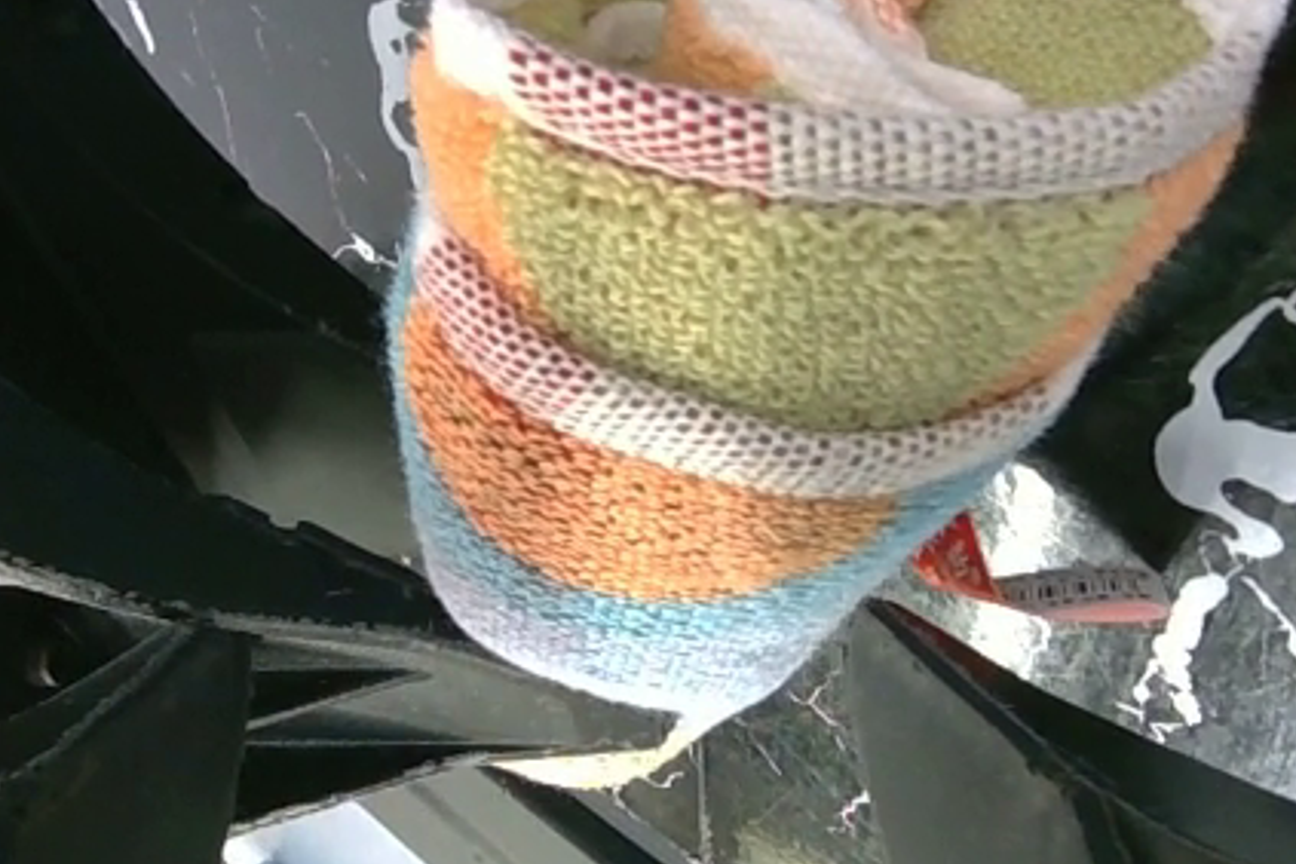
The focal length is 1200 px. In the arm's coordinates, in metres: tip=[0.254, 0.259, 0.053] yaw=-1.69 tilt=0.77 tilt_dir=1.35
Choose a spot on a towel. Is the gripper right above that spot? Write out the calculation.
Towel: pixel (792, 212)
Spot straight below the gripper: (549, 625)
Gap right in the image ≈ 0.027 m
Gap up in the image ≈ 0.074 m
Image right, in the arm's axes = (cos(yaw), sin(yaw)) = (cos(-1.69), sin(-1.69)) = (-0.119, -0.993)
Image up, in the arm's axes = (-sin(yaw), cos(yaw)) = (0.993, -0.119)
Move = gap right · image right + gap up · image up = 0.027 · (-0.119, -0.993) + 0.074 · (0.993, -0.119) = (0.070, -0.036) m
Target = tip + move = (0.254, 0.259) + (0.070, -0.036) = (0.324, 0.223) m
Length of the move = √(0.070² + (-0.036)²) = 0.079 m
Lined up (within 0.02 m)? 0.079 ≥ 0.02, so no
